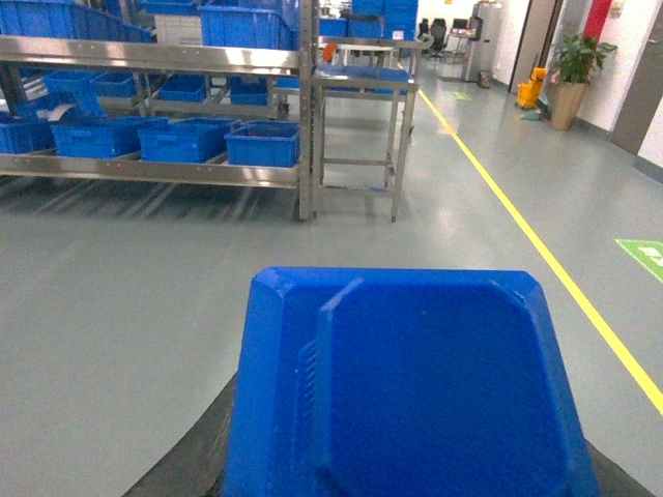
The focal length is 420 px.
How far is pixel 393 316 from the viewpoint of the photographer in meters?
0.063

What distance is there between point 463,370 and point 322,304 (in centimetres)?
2.4

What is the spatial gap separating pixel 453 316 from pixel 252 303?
31 millimetres

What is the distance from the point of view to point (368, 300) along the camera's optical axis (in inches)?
2.44

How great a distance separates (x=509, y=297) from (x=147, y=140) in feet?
7.866

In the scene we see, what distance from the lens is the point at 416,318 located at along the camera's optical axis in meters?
0.064

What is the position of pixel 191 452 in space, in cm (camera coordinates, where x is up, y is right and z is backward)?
(-3.0, -2.3, -6.4)

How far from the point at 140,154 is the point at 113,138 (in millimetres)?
157

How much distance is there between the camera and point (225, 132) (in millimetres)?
2493

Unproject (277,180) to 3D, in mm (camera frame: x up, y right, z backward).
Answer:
(407, -326, -2172)

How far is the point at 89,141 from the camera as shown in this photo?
2.189 meters

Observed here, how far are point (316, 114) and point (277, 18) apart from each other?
49.6 centimetres

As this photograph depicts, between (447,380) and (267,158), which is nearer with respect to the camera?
(447,380)

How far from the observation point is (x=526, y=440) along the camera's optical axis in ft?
0.198

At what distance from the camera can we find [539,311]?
0.065 meters

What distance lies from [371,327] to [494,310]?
0.064ft

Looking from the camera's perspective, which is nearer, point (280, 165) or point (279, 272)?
point (279, 272)

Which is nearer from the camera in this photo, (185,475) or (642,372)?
(185,475)

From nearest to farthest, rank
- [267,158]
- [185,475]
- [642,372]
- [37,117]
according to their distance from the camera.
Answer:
[185,475] → [642,372] → [267,158] → [37,117]

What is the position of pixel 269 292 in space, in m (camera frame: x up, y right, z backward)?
(-0.005, -0.011, -0.065)

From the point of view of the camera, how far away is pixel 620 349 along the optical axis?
1.623 m

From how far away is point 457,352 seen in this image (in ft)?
0.209

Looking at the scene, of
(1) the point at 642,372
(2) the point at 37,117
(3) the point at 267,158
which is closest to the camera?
(1) the point at 642,372
